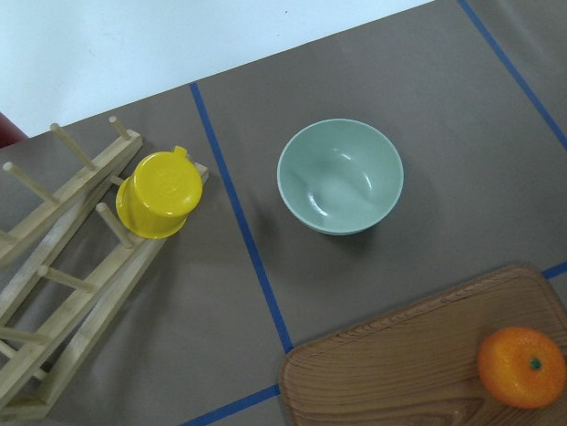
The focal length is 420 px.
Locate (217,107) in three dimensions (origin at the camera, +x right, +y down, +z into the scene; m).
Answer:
(-0.088, -0.141, 0.569)

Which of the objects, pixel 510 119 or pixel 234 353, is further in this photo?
pixel 510 119

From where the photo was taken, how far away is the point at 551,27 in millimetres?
582

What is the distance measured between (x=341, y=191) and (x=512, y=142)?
22.2 centimetres

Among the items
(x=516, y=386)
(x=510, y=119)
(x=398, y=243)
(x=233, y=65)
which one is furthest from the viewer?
(x=233, y=65)

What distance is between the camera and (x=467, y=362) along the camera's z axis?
421 millimetres

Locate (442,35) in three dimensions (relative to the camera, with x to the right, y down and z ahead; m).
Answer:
(0.222, -0.248, 0.590)

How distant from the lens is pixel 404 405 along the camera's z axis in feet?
1.343

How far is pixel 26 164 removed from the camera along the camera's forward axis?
1.812 ft

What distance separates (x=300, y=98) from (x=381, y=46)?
0.463 ft

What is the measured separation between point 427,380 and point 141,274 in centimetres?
32.2

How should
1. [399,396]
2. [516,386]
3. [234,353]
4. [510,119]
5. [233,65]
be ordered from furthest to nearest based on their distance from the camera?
[233,65], [510,119], [234,353], [399,396], [516,386]

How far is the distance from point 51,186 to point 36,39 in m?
0.419

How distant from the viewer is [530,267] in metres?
0.455

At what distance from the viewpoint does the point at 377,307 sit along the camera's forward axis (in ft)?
1.494

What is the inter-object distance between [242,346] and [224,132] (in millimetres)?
268

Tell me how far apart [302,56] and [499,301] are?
0.400 metres

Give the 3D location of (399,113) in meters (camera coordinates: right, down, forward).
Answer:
(0.150, -0.128, 0.546)

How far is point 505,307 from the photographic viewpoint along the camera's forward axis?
439 millimetres

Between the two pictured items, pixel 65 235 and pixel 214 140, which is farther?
pixel 214 140

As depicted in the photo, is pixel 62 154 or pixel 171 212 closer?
pixel 171 212

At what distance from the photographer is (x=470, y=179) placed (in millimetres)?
505

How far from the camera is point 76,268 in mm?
492
